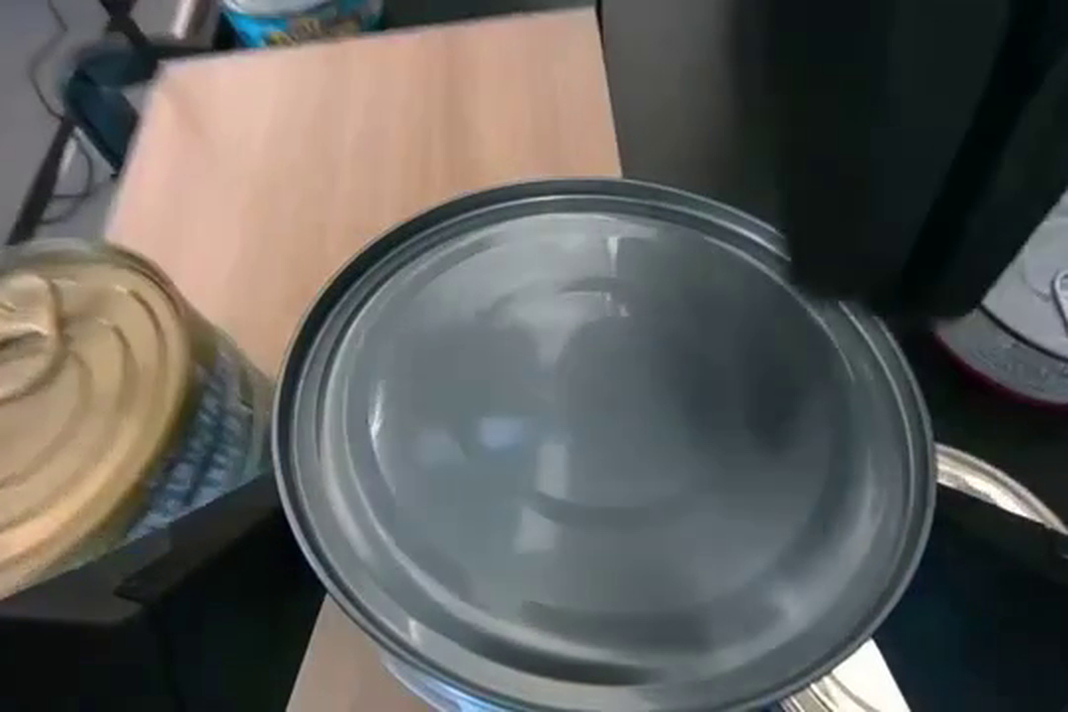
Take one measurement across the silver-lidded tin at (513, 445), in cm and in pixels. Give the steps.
True span ≈ 8.3 cm
Opposite edges: (277, 445), (930, 445)
Span in the image = 930 - 277 = 653 px
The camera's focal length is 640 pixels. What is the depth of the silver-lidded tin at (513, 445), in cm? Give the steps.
Distance from the camera = focal length · true span / span in the image = 640 · 8.3 / 653 = 8.1 cm
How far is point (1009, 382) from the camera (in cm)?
22.3
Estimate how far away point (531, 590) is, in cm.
7.6
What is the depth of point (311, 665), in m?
0.167
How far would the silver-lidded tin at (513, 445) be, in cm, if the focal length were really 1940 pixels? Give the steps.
Distance from the camera = focal length · true span / span in the image = 1940 · 8.3 / 653 = 24.7 cm
